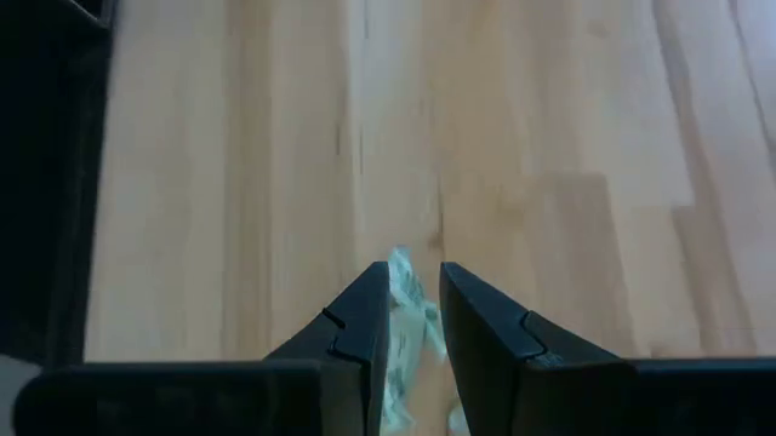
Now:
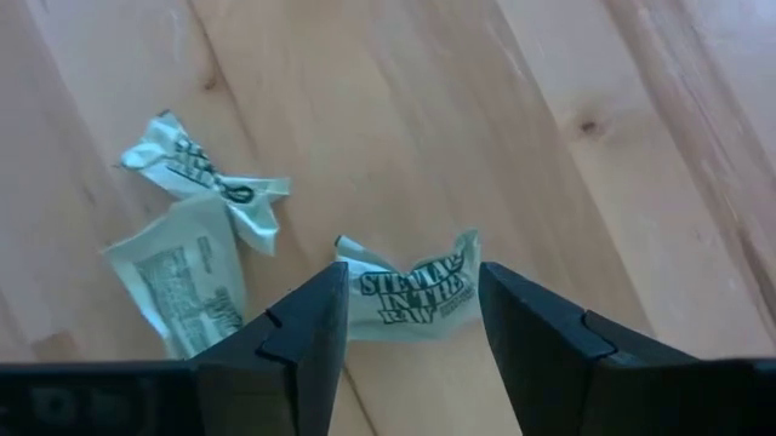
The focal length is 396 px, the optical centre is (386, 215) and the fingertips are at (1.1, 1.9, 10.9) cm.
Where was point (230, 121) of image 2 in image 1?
[437, 268]
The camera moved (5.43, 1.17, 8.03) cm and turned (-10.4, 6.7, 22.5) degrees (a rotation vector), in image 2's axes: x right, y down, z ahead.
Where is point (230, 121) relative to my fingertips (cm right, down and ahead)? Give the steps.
In image 1: (437, 268)
Lens distortion: small
Without the rotation = (437, 268) rotated by (10.4, -6.7, -22.5) degrees = (394, 183)
Shift in x = 394 - 230 = 164 px
Pixels from centre = 394 - 386 = 8 px
Depth = (focal length · move right - pixels from centre · move ahead) / shift = (396 · 5.43 - 8 · 8.03) / 164 = (2150.28 - 64.24) / 164 = 2086.04 / 164 = 12.7 cm
Right of the camera = (x - centre x) · depth / focal length = (230 - 386) · 12.7 / 396 = -5.0 cm
Down from the camera = (y - centre y) · depth / focal length = (121 - 215) · 12.7 / 396 = -3.0 cm
Offset = (right, down, depth) - fingertips = (-5.0, -3.0, 12.7) - (1.1, 1.9, 10.9) = (-6.1, -4.9, 1.8) cm
Would closing now pinch that exact spot? no
